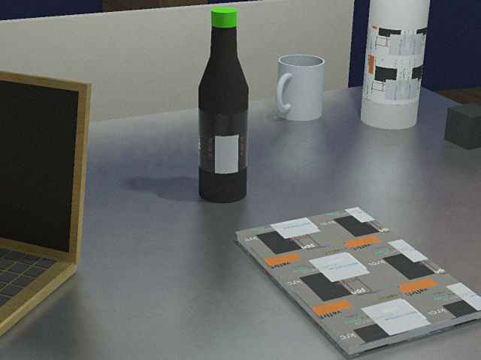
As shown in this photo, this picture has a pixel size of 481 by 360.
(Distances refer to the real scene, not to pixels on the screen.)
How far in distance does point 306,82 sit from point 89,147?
349 mm

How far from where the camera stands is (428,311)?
0.737 m

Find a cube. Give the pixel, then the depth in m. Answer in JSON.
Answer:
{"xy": [464, 126], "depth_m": 1.144}

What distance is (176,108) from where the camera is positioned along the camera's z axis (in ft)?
4.981

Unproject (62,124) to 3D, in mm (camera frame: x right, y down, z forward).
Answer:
(-178, -55, 788)

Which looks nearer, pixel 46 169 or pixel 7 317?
pixel 7 317

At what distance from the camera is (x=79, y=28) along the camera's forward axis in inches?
54.25

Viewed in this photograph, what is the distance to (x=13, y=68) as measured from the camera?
53.35 inches

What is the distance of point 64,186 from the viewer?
2.617 ft

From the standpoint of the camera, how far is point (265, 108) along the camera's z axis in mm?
1305

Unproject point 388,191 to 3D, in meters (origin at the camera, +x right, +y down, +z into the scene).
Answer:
(0.190, 0.015, 1.009)

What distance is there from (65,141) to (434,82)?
402.3cm

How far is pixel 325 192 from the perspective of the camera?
39.51 inches

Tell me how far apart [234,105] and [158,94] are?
59.4 cm

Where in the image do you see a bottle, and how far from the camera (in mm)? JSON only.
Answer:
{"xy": [223, 115], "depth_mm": 923}

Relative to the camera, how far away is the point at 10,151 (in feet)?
2.672

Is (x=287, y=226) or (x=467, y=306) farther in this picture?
(x=287, y=226)

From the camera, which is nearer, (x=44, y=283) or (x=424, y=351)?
(x=424, y=351)

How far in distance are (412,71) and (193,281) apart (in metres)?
0.565
